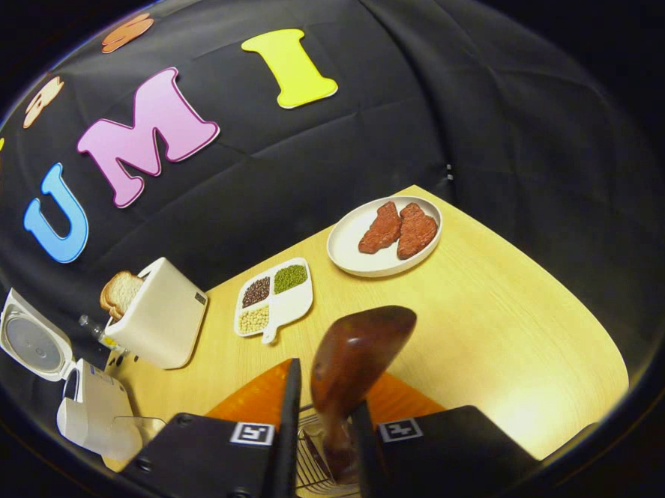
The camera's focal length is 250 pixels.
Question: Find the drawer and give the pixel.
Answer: Not found

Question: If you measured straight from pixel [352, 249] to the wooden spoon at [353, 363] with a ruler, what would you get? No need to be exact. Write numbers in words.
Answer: Thirty-three centimetres

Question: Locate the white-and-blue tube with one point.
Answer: No white-and-blue tube in view

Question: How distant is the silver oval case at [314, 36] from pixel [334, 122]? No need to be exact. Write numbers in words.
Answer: Not found

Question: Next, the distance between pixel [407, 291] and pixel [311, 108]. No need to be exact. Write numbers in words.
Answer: Fifty centimetres

